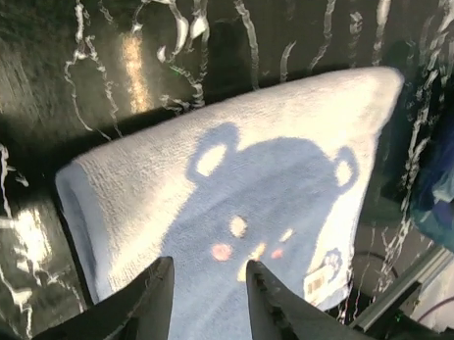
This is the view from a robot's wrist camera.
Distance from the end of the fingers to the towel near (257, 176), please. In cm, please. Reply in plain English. roughly 9.9 cm
